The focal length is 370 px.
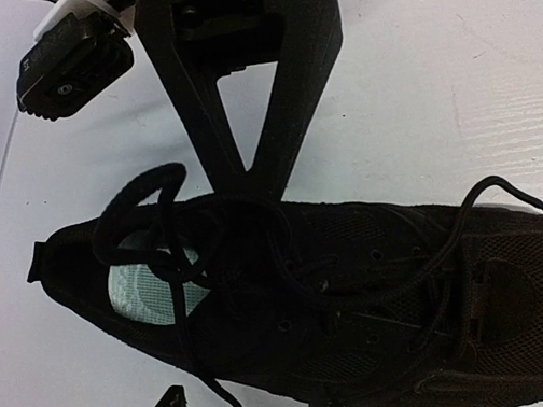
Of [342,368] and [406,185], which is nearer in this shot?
[342,368]

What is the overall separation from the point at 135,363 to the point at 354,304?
204 mm

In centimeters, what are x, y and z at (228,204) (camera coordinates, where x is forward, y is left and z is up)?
(11.2, 1.3, 0.0)

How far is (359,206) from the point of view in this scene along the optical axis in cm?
13.6

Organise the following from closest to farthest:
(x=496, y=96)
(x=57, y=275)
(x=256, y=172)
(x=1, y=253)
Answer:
1. (x=256, y=172)
2. (x=57, y=275)
3. (x=496, y=96)
4. (x=1, y=253)

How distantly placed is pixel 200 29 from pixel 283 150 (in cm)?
5.0

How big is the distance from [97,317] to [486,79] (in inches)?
9.92

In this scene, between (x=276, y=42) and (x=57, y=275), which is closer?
(x=276, y=42)

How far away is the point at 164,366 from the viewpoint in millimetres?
233

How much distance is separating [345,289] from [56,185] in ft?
1.123

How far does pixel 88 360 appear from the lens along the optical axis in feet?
0.868

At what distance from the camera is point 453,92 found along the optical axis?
201mm

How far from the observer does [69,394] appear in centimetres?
26.6

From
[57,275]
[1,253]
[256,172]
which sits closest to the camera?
[256,172]

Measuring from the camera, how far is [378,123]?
217 mm

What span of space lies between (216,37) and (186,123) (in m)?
0.030

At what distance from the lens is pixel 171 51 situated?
10.7 centimetres

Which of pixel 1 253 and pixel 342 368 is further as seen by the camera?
pixel 1 253

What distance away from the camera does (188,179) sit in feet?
0.868

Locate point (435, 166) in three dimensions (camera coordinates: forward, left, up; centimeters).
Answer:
(19.6, -9.4, 2.2)

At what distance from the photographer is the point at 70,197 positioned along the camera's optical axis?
1.067 feet

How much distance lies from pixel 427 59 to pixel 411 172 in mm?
80

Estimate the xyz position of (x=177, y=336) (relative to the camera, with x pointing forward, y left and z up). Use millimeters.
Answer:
(131, 36, -51)
